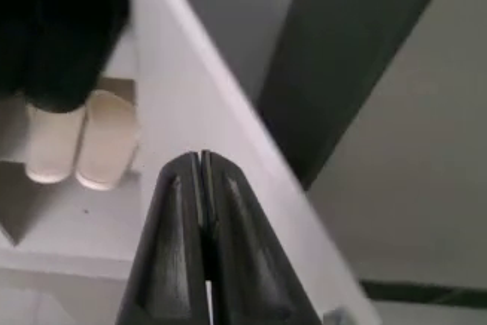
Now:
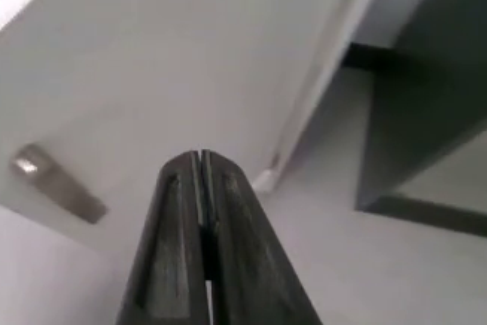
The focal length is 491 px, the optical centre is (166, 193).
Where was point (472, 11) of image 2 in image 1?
[275, 126]
